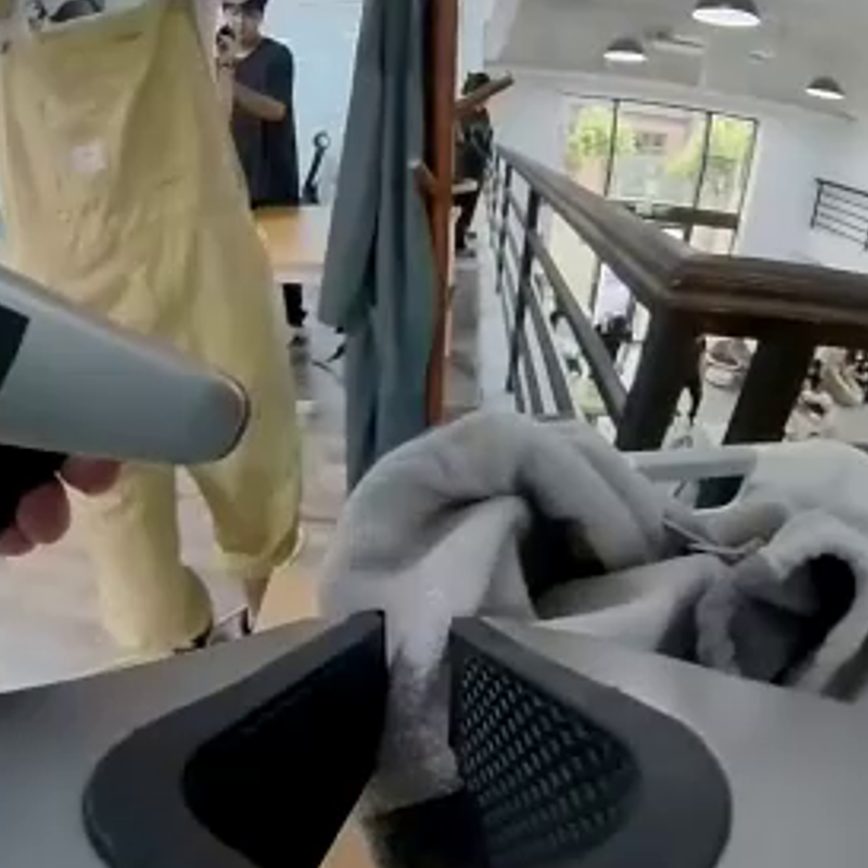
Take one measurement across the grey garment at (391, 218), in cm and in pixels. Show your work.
Physical size ≈ 12.7 cm
Opposite edges: (332, 215), (427, 221)
Apparent size = √((427 − 332)² + (221 − 215)²) = 95 px
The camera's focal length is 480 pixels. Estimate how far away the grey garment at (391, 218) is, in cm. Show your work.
Depth = focal length × physical size ÷ apparent size = 480 × 12.7 ÷ 95 = 64.2 cm
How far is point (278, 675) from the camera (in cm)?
7.4
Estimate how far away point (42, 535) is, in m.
0.113
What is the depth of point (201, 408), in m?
0.111
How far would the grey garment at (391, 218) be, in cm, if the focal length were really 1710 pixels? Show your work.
Depth = focal length × physical size ÷ apparent size = 1710 × 12.7 ÷ 95 = 228.6 cm
